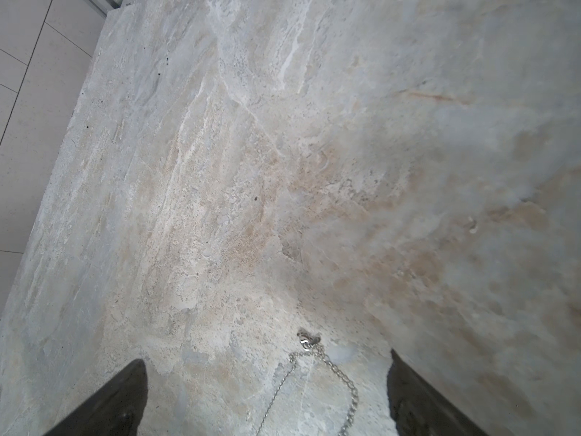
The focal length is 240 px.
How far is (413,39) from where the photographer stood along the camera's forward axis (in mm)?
143

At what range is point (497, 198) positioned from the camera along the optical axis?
11.3 centimetres

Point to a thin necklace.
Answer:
(305,343)

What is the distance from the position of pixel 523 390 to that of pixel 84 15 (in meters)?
0.58

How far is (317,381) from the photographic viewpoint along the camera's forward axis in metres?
0.12

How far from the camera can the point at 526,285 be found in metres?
0.10

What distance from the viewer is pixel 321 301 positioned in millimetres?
132

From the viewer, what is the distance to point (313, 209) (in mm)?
145

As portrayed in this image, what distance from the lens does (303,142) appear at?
0.516 ft

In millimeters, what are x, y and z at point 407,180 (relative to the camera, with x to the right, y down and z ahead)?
(57, -17, 128)

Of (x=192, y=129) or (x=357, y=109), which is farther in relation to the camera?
(x=192, y=129)

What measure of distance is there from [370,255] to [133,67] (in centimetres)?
31.9

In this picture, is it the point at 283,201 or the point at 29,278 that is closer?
the point at 283,201

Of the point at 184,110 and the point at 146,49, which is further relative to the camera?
the point at 146,49

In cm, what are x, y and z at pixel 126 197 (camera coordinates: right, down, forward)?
(-16.3, -1.8, 22.7)

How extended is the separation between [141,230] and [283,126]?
0.495ft

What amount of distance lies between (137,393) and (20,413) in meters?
0.33

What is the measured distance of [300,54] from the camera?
173 millimetres
